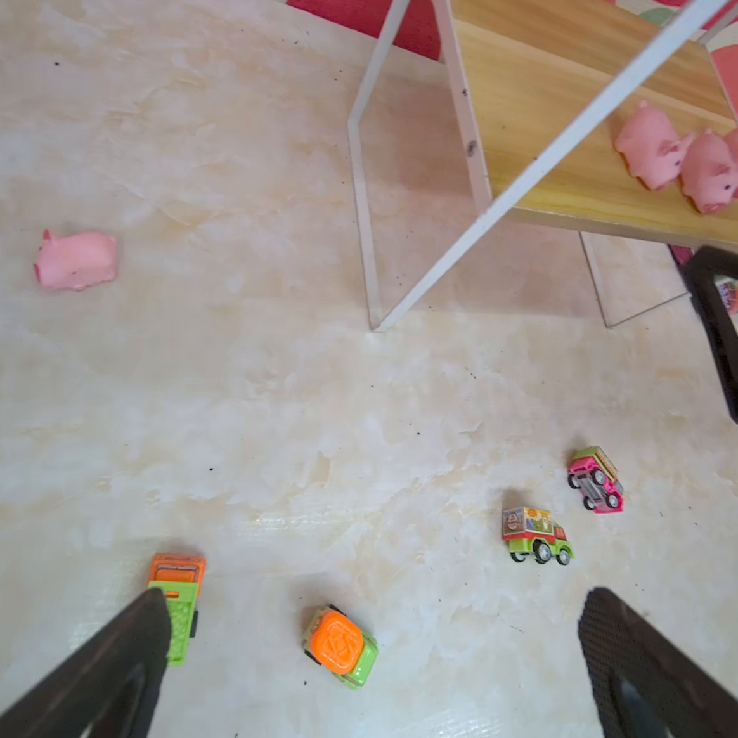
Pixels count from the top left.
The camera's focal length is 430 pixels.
If the image is covered over from the bottom upward, is the green-and-orange car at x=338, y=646 hidden before the pig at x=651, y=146?
yes

Imagine arms parked at each side of the frame. Which arm, right or left, would need to stretch more to reach the pig?
left

Moving the center of a region of interest from the green-and-orange car over to the pig, is the horizontal move to the right or left?
right

